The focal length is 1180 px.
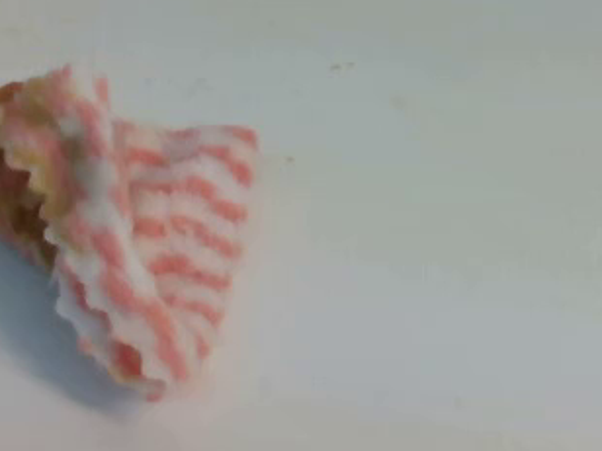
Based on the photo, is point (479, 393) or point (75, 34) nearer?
point (479, 393)

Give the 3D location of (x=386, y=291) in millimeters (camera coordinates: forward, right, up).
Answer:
(359, 26, -20)

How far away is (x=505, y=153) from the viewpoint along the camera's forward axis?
0.419m

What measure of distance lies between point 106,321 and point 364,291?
0.080 m

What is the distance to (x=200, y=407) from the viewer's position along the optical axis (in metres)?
0.318

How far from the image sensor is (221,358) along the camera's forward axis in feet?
1.091

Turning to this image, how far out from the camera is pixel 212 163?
392 mm

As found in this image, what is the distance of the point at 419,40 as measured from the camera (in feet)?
1.539

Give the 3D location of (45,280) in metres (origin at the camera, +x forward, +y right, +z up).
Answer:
(0.346, -0.074, -0.016)

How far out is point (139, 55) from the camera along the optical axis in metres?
0.440

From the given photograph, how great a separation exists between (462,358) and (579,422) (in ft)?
0.123

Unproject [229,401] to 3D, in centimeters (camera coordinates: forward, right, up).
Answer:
(32.1, -1.9, -4.8)

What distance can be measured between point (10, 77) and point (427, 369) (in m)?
0.187

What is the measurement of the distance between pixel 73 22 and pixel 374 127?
0.123 meters

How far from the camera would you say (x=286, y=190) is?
390 mm

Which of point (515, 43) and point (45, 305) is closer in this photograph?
point (45, 305)

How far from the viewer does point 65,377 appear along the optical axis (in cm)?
32.1

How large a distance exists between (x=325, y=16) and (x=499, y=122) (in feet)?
0.291

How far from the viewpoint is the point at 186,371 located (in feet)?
1.049

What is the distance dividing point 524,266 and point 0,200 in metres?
0.162

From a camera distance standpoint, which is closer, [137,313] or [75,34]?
[137,313]
